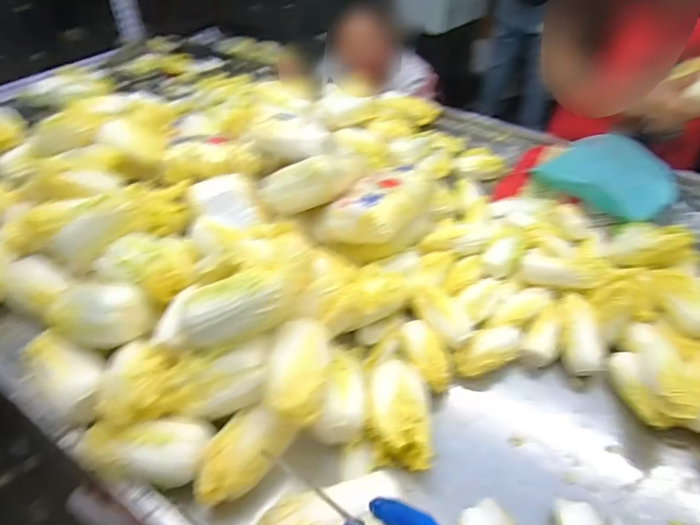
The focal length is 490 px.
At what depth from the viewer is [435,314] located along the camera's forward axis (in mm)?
709

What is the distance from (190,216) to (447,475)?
22.20 inches

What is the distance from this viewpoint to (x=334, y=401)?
56.5cm

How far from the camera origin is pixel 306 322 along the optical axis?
0.589 m

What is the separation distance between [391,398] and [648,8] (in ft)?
3.363

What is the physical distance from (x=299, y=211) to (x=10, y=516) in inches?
47.49

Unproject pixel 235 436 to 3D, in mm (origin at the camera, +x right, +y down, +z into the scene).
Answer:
(-129, 197, 566)

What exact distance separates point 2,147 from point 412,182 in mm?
813

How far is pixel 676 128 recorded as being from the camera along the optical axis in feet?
3.332

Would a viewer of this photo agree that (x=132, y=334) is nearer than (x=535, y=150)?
Yes

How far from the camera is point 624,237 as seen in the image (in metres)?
0.845

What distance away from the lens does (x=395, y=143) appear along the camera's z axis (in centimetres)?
108.6

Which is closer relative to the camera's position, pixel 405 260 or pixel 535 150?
pixel 405 260

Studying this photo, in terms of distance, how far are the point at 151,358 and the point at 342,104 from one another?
767 mm

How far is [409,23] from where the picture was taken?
2406mm

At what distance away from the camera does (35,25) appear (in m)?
1.997

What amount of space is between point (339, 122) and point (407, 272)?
0.512 metres

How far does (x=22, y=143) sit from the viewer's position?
0.995m

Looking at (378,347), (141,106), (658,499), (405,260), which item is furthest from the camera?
(141,106)

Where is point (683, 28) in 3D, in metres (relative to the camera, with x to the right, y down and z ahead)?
(0.688, -0.484, 0.974)

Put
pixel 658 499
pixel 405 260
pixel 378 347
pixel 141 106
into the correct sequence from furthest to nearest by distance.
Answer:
1. pixel 141 106
2. pixel 405 260
3. pixel 378 347
4. pixel 658 499

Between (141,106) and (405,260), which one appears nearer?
(405,260)

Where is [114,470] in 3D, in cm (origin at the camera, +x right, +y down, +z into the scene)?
(-25.8, 22.8, 55.4)
